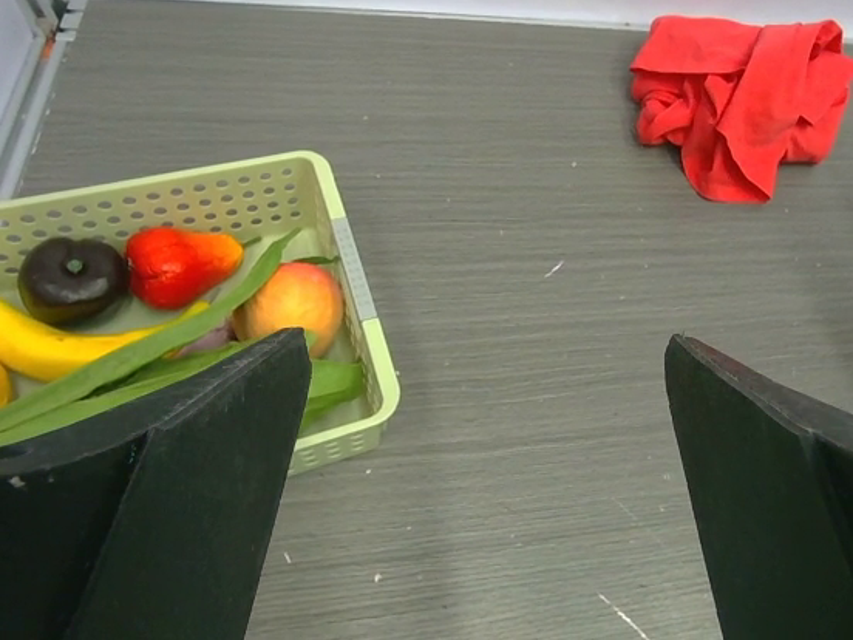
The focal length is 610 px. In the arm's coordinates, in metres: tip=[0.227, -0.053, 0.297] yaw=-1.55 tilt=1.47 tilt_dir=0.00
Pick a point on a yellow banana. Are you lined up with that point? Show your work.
Yellow banana: at (48, 340)
Where the gripper would land if lowered vertically: (420, 545)
Offset right in the image ≈ -0.243 m
Offset up in the image ≈ 0.105 m
Image right, in the arm's axes = (cos(yaw), sin(yaw)) = (cos(-1.55), sin(-1.55)) = (0.021, -1.000)
Image up, in the arm's axes = (-sin(yaw), cos(yaw)) = (1.000, 0.021)
Move = offset right × image right + offset up × image up = -0.243 × (0.021, -1.000) + 0.105 × (1.000, 0.021) = (0.100, 0.245) m
New position = tip + move = (0.227, -0.053) + (0.100, 0.245) = (0.327, 0.192) m
Distance to move = √(0.100² + 0.245²) = 0.265 m
Lined up (within 0.02 m)? 0.265 ≥ 0.02, so no
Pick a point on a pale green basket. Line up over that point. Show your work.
Pale green basket: at (357, 306)
Where the gripper would land if lowered vertically: (420, 545)
Offset right in the image ≈ -0.051 m
Offset up in the image ≈ 0.122 m
Image right, in the arm's axes = (cos(yaw), sin(yaw)) = (cos(-1.55), sin(-1.55)) = (0.021, -1.000)
Image up, in the arm's axes = (-sin(yaw), cos(yaw)) = (1.000, 0.021)
Move = offset right × image right + offset up × image up = -0.051 × (0.021, -1.000) + 0.122 × (1.000, 0.021) = (0.121, 0.054) m
New position = tip + move = (0.227, -0.053) + (0.121, 0.054) = (0.348, 0.001) m
Distance to move = √(0.121² + 0.054²) = 0.133 m
Lined up before moving (within 0.02 m)? 0.133 ≥ 0.02, so no
